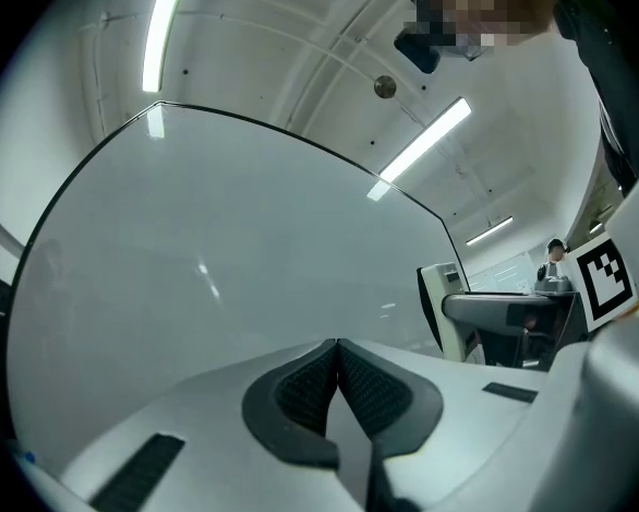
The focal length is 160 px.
[request] How much further away from here is the spot at pixel 256,142 than the spot at pixel 279,281?
[reply] About 4.5 in.
[request] Give a pixel on the whiteboard, and its distance along the optical axis in inches.
[reply] 200,248, 7.6 in
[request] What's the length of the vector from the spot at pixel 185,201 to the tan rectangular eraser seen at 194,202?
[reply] This photo doesn't show any tan rectangular eraser.
